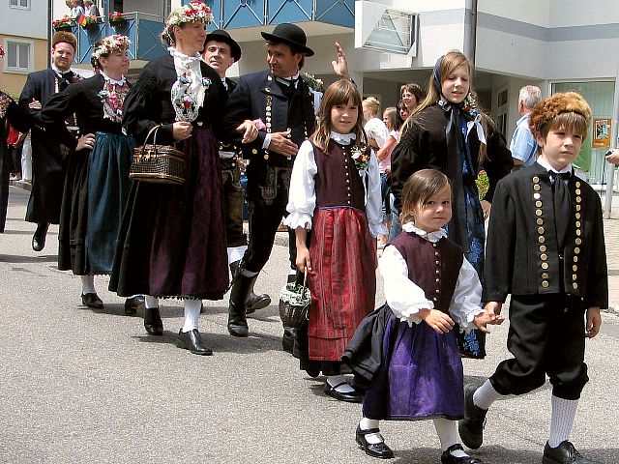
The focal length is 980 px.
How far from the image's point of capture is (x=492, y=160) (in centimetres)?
574

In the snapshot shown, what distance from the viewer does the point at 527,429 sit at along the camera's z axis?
5.06 meters

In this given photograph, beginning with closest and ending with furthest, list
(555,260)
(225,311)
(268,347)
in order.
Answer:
(555,260) < (268,347) < (225,311)

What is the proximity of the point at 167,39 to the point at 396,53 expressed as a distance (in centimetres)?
1362

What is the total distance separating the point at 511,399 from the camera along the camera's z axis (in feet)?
18.6

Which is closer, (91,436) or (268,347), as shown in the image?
(91,436)

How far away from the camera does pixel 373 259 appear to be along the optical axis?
18.3 feet

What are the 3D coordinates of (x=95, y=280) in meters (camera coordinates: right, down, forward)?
(-2.10, 0.48, 9.55)

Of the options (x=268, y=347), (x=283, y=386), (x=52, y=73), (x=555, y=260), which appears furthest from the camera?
(x=52, y=73)

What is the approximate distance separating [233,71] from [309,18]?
4.34 meters

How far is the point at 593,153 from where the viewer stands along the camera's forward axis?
20.9 meters

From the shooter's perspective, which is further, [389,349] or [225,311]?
[225,311]

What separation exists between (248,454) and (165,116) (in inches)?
110

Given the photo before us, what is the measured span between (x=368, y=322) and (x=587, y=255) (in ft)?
3.31

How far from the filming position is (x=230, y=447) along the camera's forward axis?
15.0 ft

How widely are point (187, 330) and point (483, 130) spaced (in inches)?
94.5

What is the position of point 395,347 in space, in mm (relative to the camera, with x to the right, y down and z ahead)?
(375, 507, 4281)

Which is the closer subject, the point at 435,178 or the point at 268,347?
the point at 435,178

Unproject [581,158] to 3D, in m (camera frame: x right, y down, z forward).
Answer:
(3.00, -0.82, 10.77)

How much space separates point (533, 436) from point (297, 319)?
1.37 metres

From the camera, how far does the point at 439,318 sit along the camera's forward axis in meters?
4.06

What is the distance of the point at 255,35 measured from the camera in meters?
23.7

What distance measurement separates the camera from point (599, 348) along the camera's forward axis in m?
7.30
